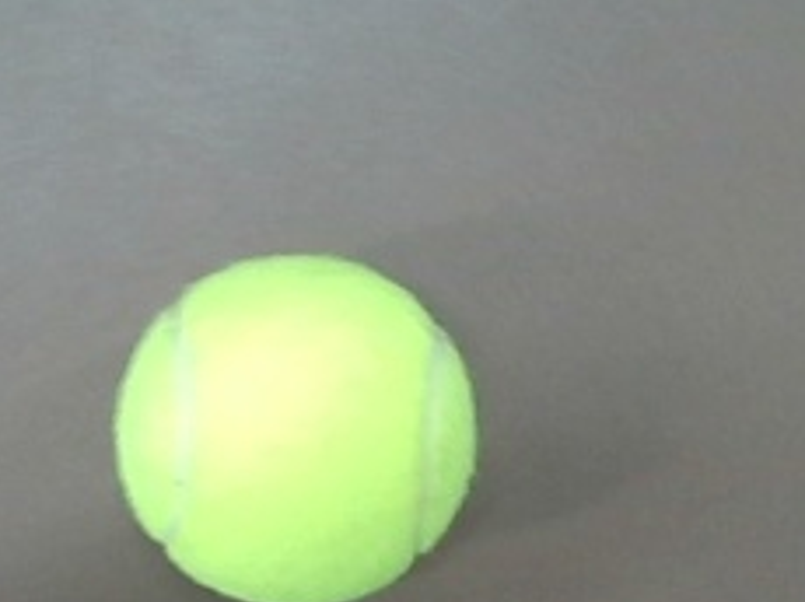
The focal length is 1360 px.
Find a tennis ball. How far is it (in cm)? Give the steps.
Pixel: (295, 421)
Edges: (117, 432), (474, 432)
Size in pixels = 474 - 117 = 357 px
Actual size ≈ 5.5 cm
Distance from the camera = focal length * actual size / size in pixels = 1360 * 5.5 / 357 = 21.0 cm
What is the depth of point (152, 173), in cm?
26.0
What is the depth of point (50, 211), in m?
0.261
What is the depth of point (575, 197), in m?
0.261
